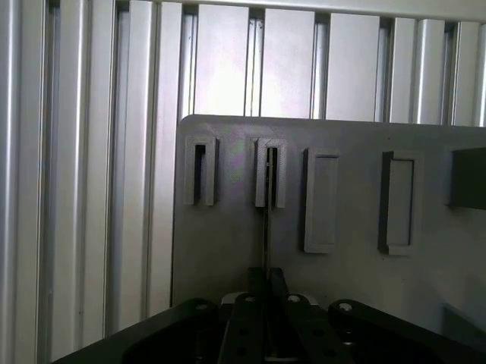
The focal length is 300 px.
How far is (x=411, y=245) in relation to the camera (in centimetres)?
16.8

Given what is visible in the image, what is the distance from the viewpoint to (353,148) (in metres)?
0.17

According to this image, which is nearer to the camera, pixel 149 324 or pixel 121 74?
pixel 149 324

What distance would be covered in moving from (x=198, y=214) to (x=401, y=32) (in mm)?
166

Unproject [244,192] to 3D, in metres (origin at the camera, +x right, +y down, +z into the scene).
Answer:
(0.001, 0.004, 0.173)

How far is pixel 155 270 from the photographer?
0.590 ft

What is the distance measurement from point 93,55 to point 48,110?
0.04 metres

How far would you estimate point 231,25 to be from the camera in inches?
6.99

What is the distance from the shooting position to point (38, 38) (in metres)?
0.17

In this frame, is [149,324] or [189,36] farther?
[189,36]

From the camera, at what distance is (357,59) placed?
180 millimetres

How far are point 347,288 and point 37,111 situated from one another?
212 millimetres

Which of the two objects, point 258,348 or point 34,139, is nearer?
point 258,348

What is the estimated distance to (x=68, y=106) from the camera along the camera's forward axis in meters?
0.18

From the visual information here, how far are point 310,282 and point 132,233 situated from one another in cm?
10.9

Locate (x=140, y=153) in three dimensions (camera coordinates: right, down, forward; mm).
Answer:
(-61, -19, 178)

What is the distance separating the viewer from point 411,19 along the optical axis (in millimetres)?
180
